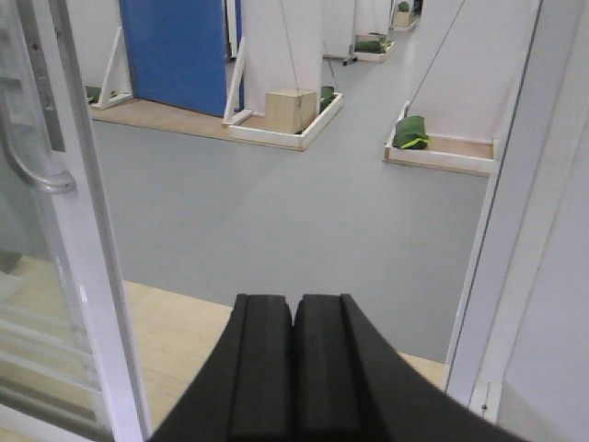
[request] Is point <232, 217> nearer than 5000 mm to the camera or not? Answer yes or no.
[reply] Yes.
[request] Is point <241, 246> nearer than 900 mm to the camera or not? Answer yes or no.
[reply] No.
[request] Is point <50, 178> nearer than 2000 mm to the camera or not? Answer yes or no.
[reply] Yes.
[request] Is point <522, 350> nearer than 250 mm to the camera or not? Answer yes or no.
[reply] No.
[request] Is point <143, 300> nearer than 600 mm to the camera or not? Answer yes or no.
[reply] No.
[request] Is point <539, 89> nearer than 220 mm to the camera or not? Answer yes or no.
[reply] No.
